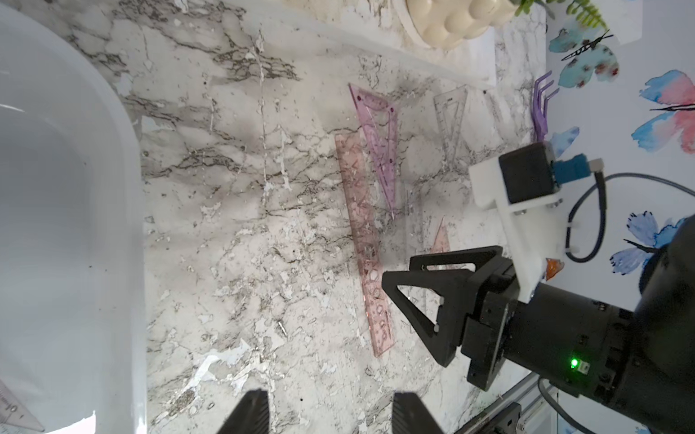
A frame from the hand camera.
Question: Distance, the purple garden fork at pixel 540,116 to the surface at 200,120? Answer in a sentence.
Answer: Measured in 3D, the distance from the purple garden fork at pixel 540,116 to the surface at 200,120 is 58.2 centimeters.

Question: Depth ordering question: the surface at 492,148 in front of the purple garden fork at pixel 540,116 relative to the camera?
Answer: Yes

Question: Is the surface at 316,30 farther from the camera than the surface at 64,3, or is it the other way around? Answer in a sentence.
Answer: Of the surface at 316,30 and the surface at 64,3, the more remote from the camera is the surface at 316,30.

